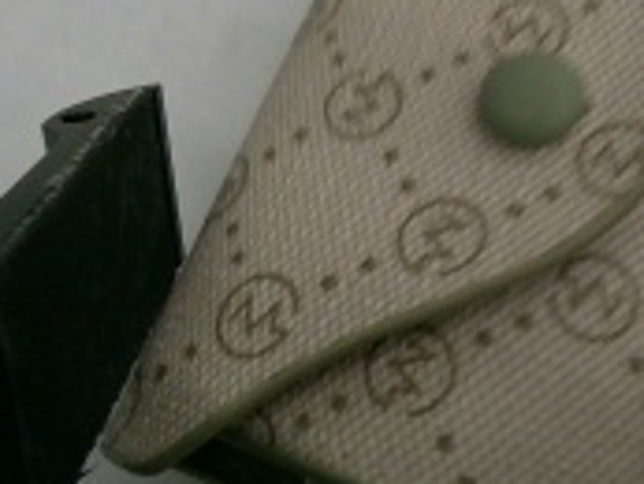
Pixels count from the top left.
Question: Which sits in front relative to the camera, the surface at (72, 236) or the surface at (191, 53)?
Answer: The surface at (72, 236)

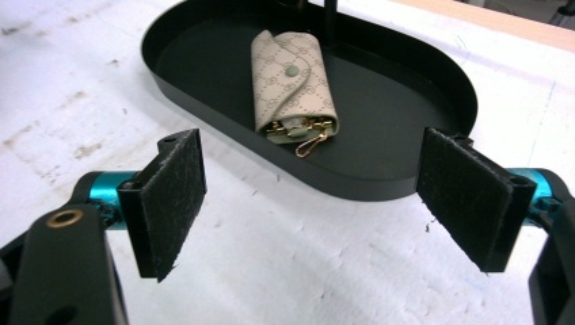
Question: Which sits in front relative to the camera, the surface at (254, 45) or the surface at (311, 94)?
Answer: The surface at (311, 94)

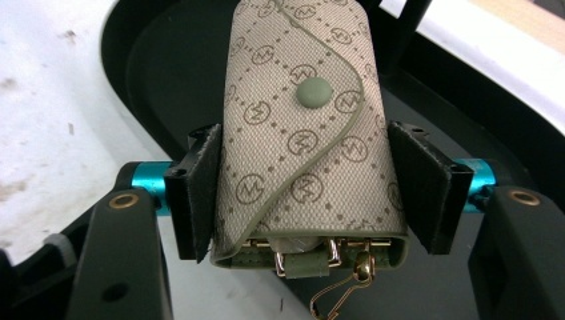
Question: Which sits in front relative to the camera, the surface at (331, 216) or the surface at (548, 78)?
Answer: The surface at (331, 216)

